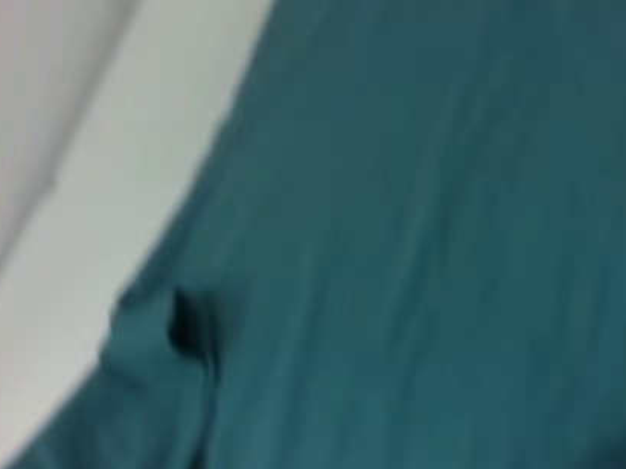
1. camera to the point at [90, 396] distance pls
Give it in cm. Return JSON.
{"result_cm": 57.7}
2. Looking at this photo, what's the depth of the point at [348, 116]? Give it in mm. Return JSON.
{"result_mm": 580}
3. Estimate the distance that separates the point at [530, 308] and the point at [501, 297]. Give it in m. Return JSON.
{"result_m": 0.018}
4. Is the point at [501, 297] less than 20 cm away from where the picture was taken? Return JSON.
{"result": false}
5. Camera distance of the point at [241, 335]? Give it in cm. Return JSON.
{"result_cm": 54.1}
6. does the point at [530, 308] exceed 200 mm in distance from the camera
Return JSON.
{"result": true}
